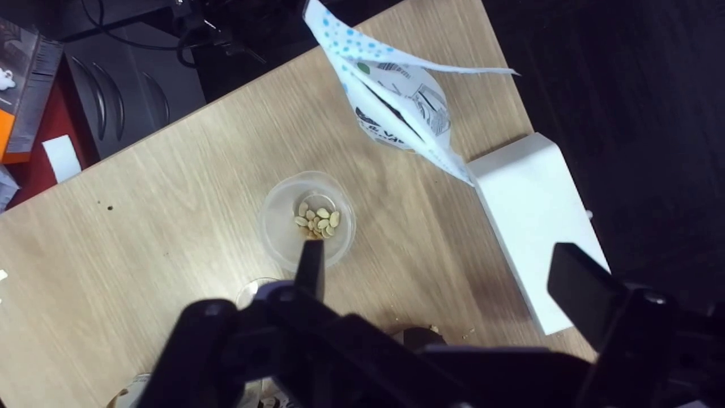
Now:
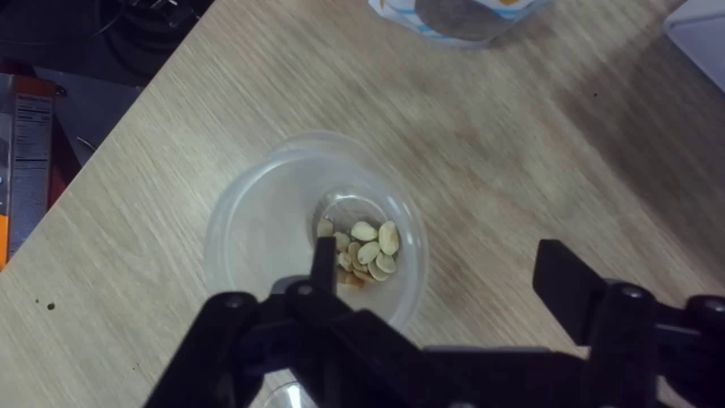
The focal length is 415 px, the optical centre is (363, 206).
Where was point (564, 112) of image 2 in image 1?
[424, 185]
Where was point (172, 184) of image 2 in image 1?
[219, 159]
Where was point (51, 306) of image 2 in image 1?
[110, 207]
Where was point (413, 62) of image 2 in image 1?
[367, 141]
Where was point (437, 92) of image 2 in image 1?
[374, 159]
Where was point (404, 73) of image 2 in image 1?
[361, 145]
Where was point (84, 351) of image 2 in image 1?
[128, 239]
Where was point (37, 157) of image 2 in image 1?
[47, 72]
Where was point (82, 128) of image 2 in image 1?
[82, 53]
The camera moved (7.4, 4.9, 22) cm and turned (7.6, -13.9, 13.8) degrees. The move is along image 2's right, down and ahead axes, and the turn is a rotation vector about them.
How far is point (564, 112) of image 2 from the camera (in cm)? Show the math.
Same point in image 1: (424, 185)
Lens distortion: small
Corrected for the turn = (424, 185) rotated by (-7.6, 13.9, -13.8) degrees = (531, 213)
Shift in y = 213 - 112 = 101 px
Pixels from centre = 213 - 206 = 7 px
Depth = (focal length * move down - pixels from centre * move ahead) / shift = (415 * 4.9 - 7 * 22) / 101 = (2033.5 - 154) / 101 = 1879.5 / 101 = 18.6 cm
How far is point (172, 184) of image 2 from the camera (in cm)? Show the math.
Same point in image 1: (219, 159)
Lens distortion: small
Corrected for the turn = (219, 159) rotated by (-7.6, 13.9, -13.8) degrees = (324, 237)
Shift in x = 324 - 172 = 152 px
Pixels from centre = 324 - 363 = -39 px
Depth = (focal length * move right - pixels from centre * move ahead) / shift = (415 * 7.4 - (-39) * 22) / 152 = (3071 - (-858)) / 152 = 3929 / 152 = 25.8 cm
